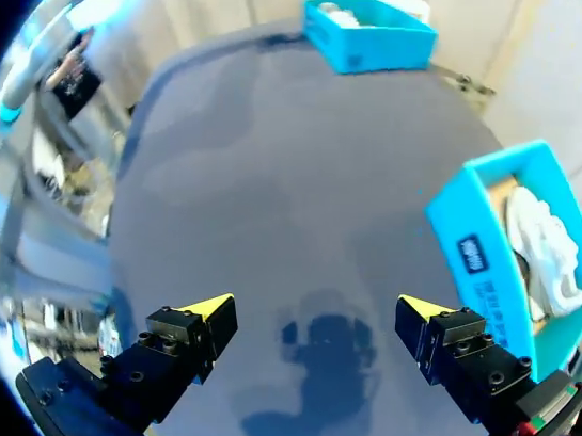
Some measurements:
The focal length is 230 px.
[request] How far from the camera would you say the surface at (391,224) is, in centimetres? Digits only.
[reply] 33.4
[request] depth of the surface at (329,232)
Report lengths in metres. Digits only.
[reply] 0.343
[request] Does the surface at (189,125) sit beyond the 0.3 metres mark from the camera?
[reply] Yes
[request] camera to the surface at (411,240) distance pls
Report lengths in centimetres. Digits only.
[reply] 32.0
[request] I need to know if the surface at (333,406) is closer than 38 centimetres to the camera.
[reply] Yes
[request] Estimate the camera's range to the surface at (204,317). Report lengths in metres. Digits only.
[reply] 0.088
